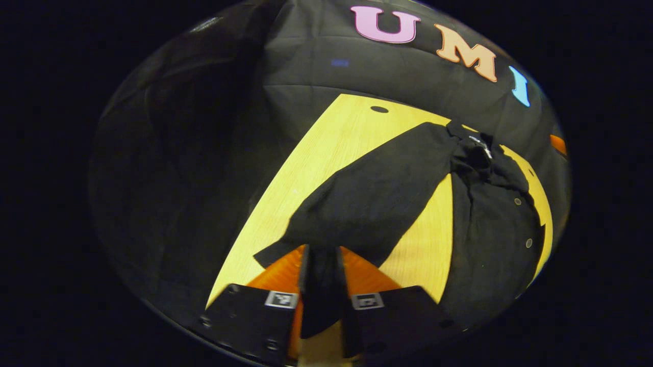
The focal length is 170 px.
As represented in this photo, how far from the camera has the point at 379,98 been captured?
616mm

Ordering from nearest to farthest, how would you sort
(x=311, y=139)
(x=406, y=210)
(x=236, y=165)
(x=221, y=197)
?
(x=406, y=210)
(x=311, y=139)
(x=221, y=197)
(x=236, y=165)

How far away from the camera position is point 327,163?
0.223 m

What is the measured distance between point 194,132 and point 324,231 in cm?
46.3

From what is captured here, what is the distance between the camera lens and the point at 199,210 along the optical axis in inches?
15.02

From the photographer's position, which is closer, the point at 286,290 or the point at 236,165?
the point at 286,290

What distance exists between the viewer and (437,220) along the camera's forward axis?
6.16 inches

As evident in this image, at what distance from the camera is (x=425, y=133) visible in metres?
0.296

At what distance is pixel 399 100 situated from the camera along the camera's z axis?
59.3 cm

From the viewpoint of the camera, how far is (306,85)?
2.127ft

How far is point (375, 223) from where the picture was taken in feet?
0.516

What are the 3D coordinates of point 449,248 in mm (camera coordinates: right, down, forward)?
(139, 81, 130)

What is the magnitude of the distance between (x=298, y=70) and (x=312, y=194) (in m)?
0.770

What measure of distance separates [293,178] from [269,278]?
14.3 centimetres

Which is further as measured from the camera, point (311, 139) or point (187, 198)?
point (187, 198)

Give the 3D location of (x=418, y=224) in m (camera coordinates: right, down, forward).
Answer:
(0.103, 0.049, 0.155)

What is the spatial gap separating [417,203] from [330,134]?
19.7cm
